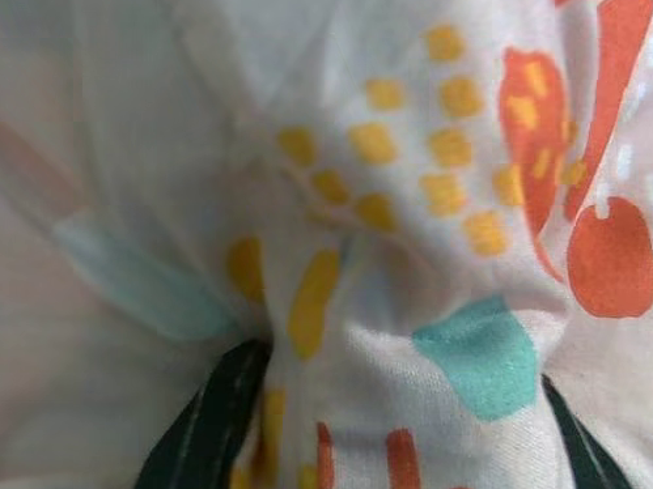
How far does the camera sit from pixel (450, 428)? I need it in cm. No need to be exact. About 6 cm.
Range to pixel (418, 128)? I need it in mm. 64 mm from the camera.
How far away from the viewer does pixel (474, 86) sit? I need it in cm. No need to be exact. Somewhere near 7 cm.
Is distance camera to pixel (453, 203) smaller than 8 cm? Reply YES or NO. YES
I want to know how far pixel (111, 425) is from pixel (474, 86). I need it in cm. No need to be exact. 8 cm
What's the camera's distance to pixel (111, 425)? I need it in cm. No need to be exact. 9 cm or so.
